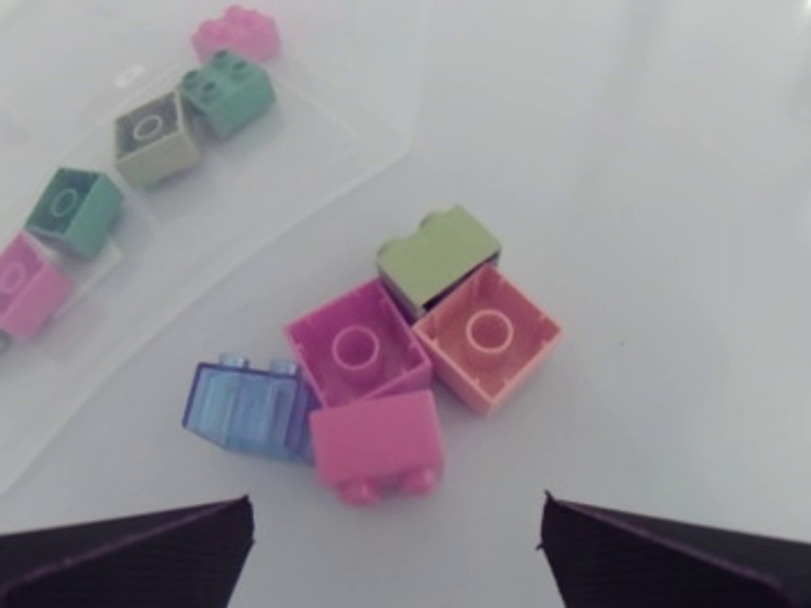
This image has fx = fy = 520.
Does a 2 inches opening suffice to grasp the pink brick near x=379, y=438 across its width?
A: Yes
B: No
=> A: Yes
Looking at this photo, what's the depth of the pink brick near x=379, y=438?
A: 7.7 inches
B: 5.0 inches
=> B: 5.0 inches
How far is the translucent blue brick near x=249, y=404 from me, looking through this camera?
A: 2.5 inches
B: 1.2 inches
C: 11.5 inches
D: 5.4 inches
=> D: 5.4 inches
